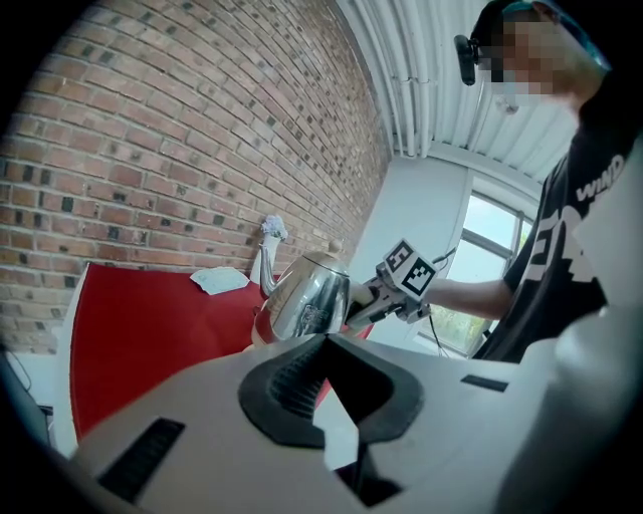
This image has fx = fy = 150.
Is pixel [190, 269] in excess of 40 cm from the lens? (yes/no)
yes
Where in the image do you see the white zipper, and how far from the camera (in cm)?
not visible
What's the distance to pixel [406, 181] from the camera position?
177.0 cm
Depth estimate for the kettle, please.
21.7 cm
